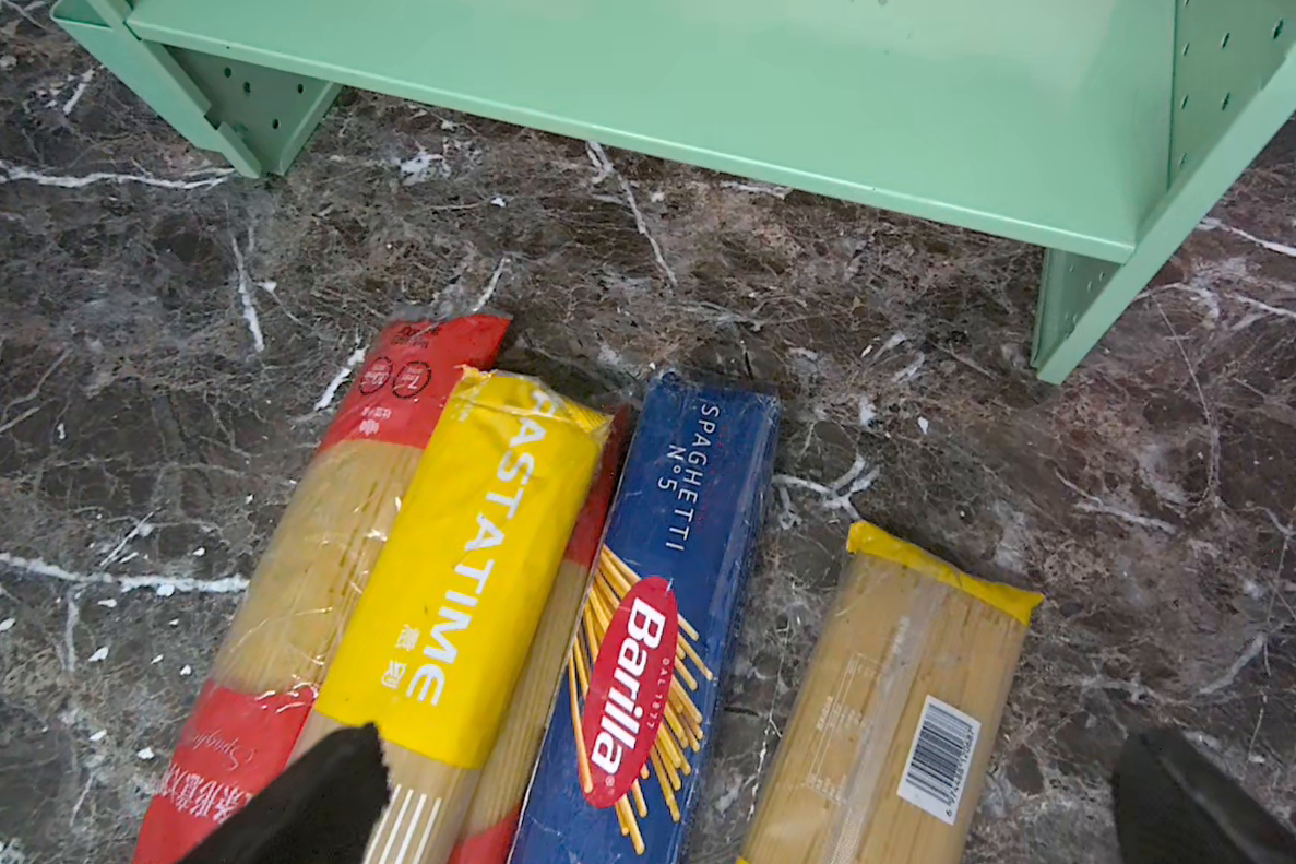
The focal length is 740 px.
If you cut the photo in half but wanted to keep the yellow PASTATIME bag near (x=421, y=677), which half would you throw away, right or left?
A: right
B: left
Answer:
A
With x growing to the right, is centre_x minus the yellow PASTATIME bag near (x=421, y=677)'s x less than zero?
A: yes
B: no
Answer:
B
